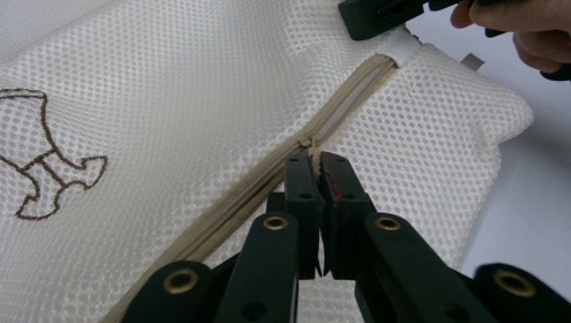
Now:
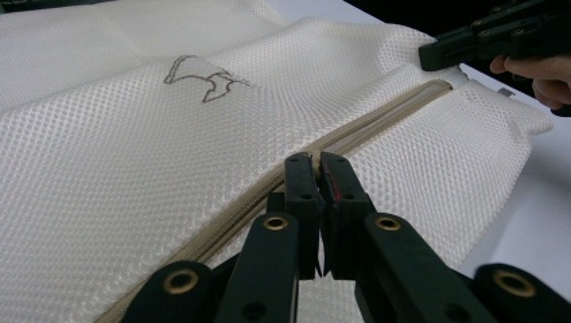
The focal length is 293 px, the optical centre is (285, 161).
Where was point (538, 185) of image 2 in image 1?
[522, 157]
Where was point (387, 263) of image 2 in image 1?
on the gripper
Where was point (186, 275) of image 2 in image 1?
on the gripper
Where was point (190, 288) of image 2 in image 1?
on the gripper
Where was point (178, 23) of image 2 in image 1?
out of view
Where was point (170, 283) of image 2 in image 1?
on the gripper
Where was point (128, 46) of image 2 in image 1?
out of view
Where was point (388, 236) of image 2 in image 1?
on the gripper
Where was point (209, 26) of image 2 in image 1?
out of view
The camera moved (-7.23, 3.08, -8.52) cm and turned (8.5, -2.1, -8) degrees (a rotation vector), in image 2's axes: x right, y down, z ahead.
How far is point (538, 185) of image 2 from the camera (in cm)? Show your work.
Same point in image 1: (522, 157)
Lens distortion: small
Corrected for the turn = (522, 157) rotated by (-8.5, 2.1, 8) degrees = (540, 237)
Parallax in y = 237 - 185 = 52 px
Pixels from centre = 237 - 161 = 76 px
Depth = (focal length * move down - pixels from centre * move ahead) / parallax = (293 * 3.08 - 76 * (-8.52)) / 52 = (902.44 - (-647.52)) / 52 = 1549.96 / 52 = 29.8 cm
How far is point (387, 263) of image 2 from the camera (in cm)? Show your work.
Same point in image 1: it moves with the camera, so can't triangulate
Depth by eye: about 6.1 cm
